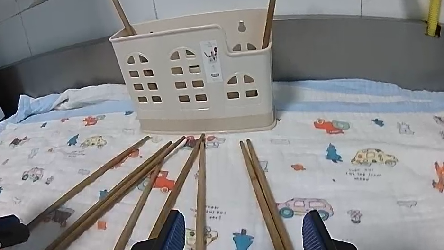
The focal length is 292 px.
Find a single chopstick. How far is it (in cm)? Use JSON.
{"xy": [200, 239], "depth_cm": 24.7}
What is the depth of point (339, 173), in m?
0.295
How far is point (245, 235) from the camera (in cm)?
24.8
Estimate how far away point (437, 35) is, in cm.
36.8
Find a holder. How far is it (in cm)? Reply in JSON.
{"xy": [195, 77], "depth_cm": 33.4}
